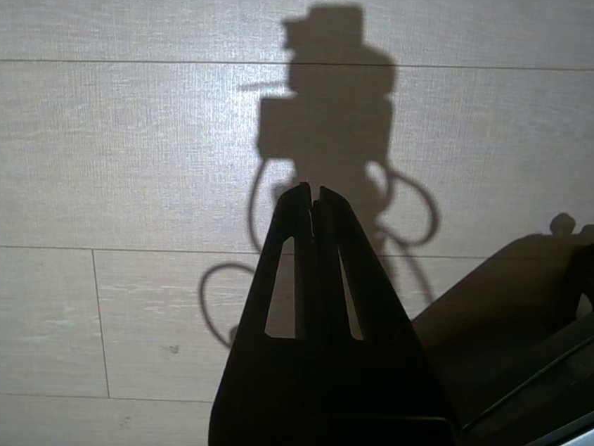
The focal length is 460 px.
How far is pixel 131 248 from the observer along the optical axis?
19.58 inches

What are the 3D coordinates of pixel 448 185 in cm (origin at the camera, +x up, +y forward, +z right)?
(4.0, 48.5, 15.7)

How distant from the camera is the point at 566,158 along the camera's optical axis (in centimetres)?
48.0

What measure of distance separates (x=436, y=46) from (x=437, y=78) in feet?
0.096

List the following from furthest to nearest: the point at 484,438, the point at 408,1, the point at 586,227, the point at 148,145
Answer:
the point at 586,227, the point at 148,145, the point at 408,1, the point at 484,438

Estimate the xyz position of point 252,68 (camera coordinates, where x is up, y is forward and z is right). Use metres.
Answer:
(0.151, 0.443, -0.045)

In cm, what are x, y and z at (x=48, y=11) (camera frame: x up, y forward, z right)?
(20.3, 42.0, -23.9)

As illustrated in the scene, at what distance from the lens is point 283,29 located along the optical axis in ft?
1.419

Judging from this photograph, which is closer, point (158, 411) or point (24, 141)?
point (24, 141)

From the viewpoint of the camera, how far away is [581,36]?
44.3cm

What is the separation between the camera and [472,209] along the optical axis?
49.4 centimetres

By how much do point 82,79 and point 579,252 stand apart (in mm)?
555

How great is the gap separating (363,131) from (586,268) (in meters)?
0.262

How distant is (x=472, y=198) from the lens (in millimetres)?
490

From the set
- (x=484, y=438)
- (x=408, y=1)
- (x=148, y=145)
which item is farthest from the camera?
(x=148, y=145)

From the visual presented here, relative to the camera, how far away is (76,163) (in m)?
0.466

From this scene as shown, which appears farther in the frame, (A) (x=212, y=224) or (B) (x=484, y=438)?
(A) (x=212, y=224)

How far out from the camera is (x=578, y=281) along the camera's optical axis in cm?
48.2

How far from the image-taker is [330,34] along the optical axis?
43.6cm

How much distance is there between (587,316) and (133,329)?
1.480ft

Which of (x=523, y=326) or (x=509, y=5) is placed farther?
(x=523, y=326)

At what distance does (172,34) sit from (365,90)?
19.5 cm
